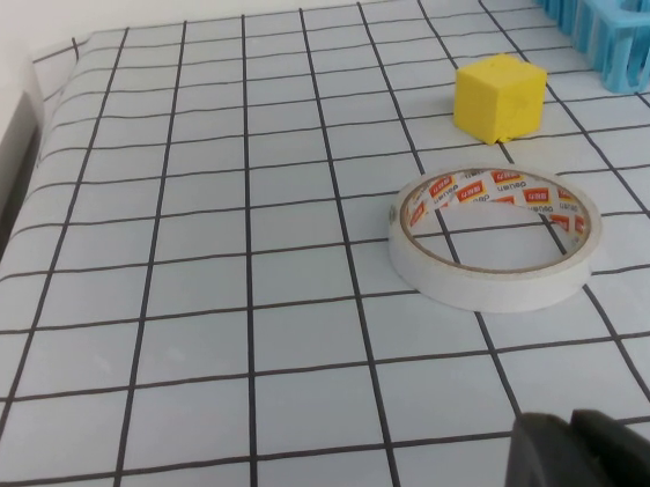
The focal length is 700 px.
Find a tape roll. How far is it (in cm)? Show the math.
Position in the image: (460, 286)
Edge pixels: (390, 238), (599, 238)
Size in the image = 599 - 390 = 209 px
Real size ≈ 9.0 cm
Distance from the camera = focal length × real size / size in the image = 700 × 9.0 / 209 = 30.1 cm
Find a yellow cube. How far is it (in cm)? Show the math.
Position in the image: (499, 91)
Edge pixels: (493, 143), (504, 54)
Size in the image = √((504 - 493)² + (143 - 54)²) = 90 px
Real size ≈ 5.4 cm
Distance from the camera = focal length × real size / size in the image = 700 × 5.4 / 90 = 42.0 cm
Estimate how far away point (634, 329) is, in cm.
28.9
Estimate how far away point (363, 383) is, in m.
0.28
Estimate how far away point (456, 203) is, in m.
0.37
